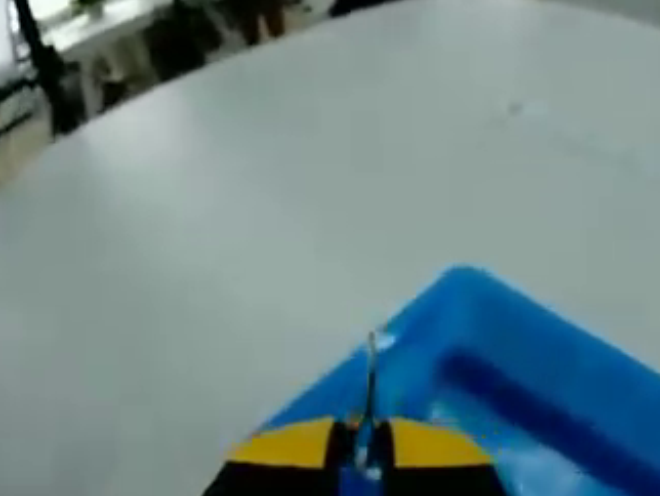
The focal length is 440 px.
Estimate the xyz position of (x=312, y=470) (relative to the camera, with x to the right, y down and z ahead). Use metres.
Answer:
(-0.004, 0.045, 0.080)

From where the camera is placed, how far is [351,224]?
300mm

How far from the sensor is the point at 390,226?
29.2cm

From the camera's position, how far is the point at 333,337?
9.19 inches

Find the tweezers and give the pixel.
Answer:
(369, 380)

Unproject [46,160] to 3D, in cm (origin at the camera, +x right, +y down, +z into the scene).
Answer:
(-39.5, -11.0, 50.1)

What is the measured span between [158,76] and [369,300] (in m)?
2.51

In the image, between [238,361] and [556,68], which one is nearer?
[238,361]

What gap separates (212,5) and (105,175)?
1.86m

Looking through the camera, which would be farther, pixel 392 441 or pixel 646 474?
pixel 646 474

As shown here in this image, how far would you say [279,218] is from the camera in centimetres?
31.8

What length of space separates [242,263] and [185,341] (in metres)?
0.07

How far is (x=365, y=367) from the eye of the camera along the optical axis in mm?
162

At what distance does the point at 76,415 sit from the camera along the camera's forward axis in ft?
0.70

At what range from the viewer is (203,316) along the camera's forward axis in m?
0.26

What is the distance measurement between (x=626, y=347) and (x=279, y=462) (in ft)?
0.65

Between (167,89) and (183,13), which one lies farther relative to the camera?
(183,13)

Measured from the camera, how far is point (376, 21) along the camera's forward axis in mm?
711
